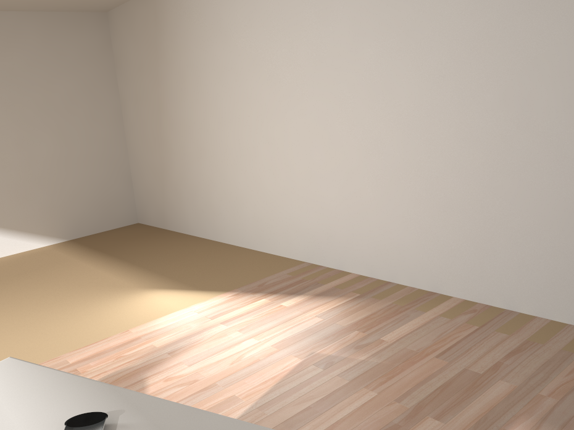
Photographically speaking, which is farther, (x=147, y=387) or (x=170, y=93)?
(x=170, y=93)

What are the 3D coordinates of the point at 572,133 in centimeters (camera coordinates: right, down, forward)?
(140, -40, 264)

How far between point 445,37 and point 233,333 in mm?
2119

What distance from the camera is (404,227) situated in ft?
11.8

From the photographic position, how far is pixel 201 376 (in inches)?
112

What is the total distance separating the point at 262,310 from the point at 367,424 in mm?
1410

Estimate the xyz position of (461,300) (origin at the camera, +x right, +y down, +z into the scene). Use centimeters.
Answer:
(105, 51, 337)

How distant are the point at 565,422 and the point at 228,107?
3.58 m

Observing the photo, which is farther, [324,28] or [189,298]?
[189,298]

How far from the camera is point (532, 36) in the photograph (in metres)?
2.66

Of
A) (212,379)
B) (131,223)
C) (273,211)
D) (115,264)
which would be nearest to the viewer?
(212,379)

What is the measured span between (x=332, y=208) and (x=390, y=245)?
0.57 meters

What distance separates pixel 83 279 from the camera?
476cm

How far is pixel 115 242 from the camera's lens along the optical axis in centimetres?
599

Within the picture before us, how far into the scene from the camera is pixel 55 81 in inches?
240

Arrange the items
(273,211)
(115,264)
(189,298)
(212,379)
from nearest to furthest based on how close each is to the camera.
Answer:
(212,379), (189,298), (273,211), (115,264)

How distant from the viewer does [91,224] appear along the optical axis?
6.54 metres

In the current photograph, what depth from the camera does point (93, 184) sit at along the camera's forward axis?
6504 mm

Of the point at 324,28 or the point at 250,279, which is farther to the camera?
the point at 250,279

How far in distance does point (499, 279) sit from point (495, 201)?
455 millimetres

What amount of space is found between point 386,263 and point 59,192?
4.16 m

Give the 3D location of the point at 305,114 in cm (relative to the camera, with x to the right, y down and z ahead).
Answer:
(14, -77, 409)

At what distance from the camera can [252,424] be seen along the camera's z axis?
115cm
